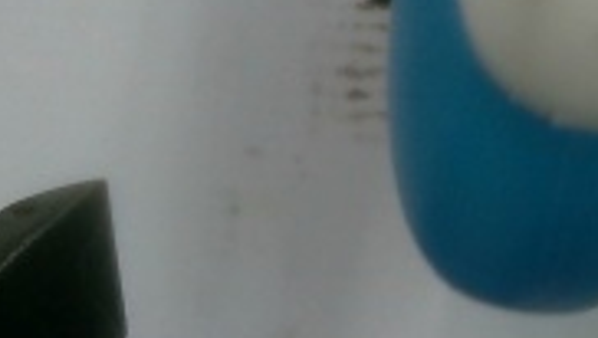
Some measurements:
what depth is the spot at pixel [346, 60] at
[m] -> About 0.362 m from the camera.
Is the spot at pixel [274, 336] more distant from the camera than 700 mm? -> No
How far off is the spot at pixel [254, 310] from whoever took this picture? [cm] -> That's 37.0 cm.
